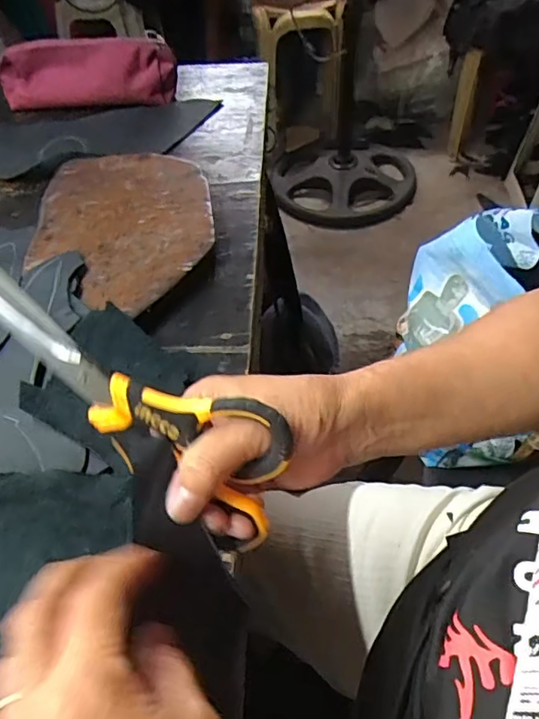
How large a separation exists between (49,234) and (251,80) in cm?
41.0

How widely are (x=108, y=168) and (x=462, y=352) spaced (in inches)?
17.89

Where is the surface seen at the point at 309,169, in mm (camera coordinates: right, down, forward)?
(135, -641, 1896)

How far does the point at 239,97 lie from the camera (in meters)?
0.754

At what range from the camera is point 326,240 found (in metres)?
1.678

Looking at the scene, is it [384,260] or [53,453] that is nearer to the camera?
[53,453]

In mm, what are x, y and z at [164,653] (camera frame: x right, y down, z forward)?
(-43, 120, 218)

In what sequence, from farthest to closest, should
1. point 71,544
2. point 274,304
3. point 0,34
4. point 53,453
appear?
point 0,34, point 274,304, point 53,453, point 71,544

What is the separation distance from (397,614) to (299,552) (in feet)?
0.362

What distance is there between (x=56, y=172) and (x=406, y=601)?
1.830ft

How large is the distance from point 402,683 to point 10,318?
29.8 centimetres

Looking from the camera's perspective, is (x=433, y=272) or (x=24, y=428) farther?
(x=433, y=272)

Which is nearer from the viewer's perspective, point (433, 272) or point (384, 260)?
point (433, 272)

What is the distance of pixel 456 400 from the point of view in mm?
311

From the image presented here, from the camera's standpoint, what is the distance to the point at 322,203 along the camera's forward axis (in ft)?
6.197

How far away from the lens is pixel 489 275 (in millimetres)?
484

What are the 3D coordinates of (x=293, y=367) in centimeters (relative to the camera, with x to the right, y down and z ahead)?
(4.4, 1.5, 104.2)

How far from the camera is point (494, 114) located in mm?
1955

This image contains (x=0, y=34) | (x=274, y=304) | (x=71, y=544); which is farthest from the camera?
(x=0, y=34)

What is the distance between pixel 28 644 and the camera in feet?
0.629

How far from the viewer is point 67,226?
53.7 centimetres

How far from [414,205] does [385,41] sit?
662 millimetres

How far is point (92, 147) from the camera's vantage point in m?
0.688
